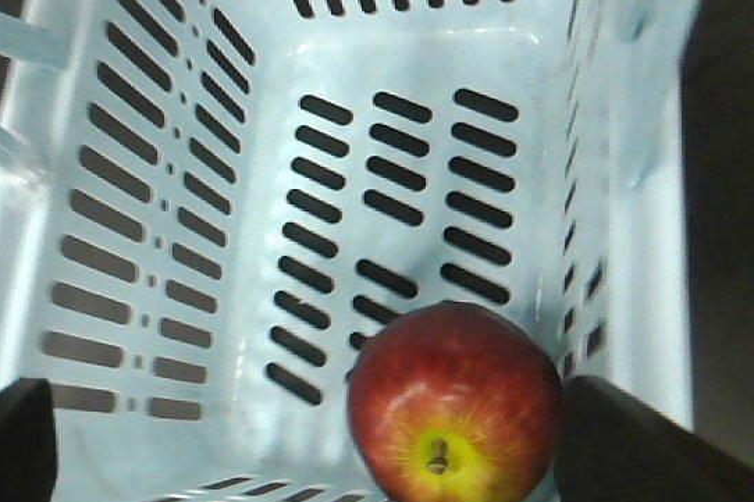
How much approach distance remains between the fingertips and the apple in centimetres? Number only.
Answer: 10.8
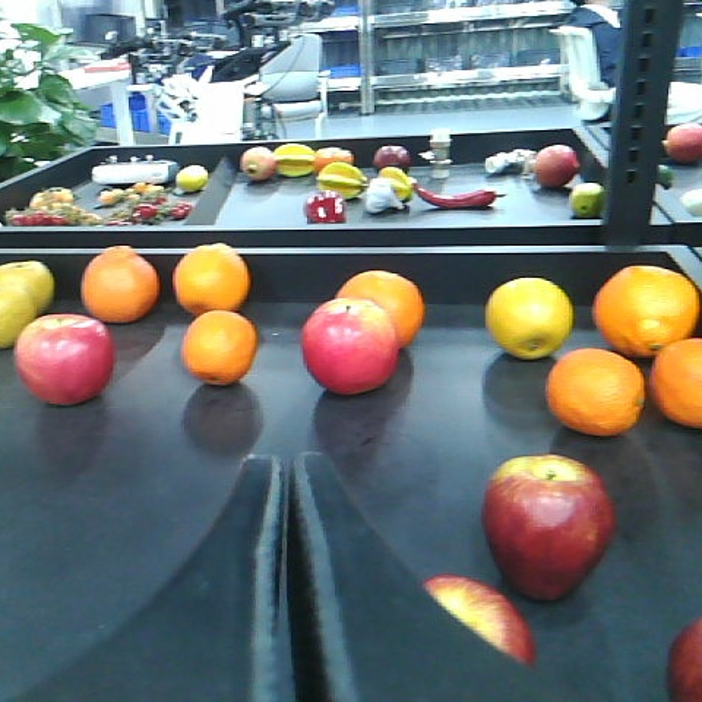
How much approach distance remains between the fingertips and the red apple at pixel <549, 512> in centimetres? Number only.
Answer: 25.8
